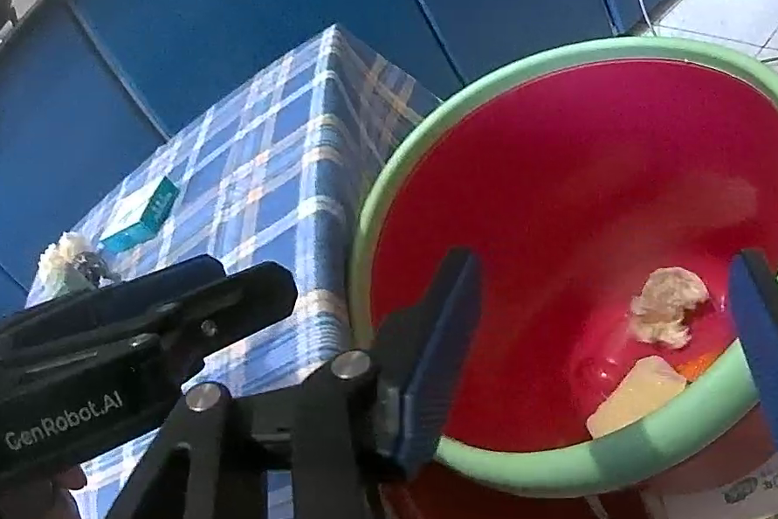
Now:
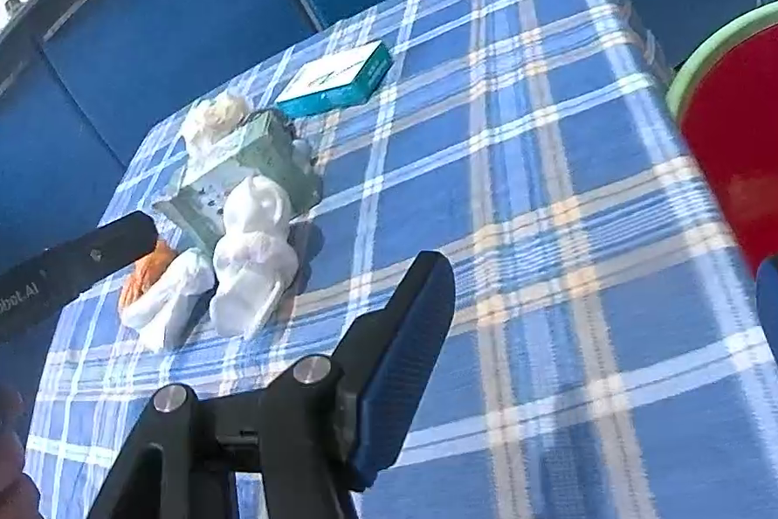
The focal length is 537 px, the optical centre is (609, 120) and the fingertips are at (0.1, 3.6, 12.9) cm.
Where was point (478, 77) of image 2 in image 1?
[219, 207]
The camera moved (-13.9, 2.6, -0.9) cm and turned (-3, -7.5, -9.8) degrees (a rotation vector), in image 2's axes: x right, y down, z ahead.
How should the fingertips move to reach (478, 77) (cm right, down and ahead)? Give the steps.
In image 1: (219, 207)
Lens distortion: too large to triangulate
Depth by eye ≈ 32.0 cm
Right of the camera ≈ -8.0 cm
Down from the camera ≈ -2.7 cm
From the fingertips = (right, down, depth) - fingertips = (-8.0, -2.7, 32.0) - (0.1, 3.6, 12.9) = (-8.1, -6.3, 19.1) cm
Would closing now pinch that exact spot? no
